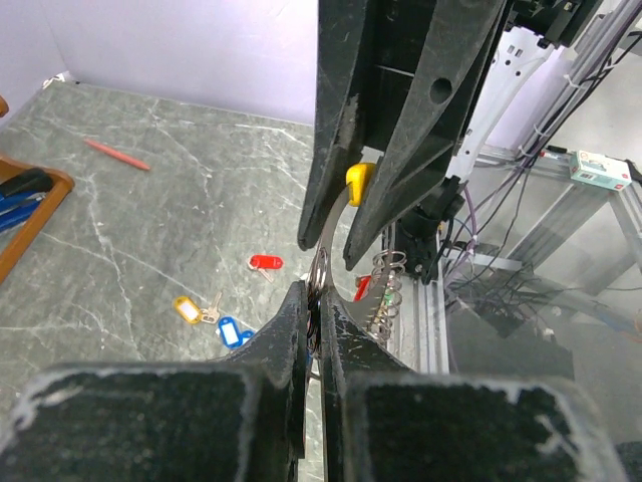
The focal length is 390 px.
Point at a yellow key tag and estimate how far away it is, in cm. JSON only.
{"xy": [186, 306], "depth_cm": 54.5}
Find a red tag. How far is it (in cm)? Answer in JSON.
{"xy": [264, 261], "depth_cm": 60.8}
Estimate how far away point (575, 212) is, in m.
0.81
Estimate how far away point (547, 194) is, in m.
0.83
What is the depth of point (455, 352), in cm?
56.5
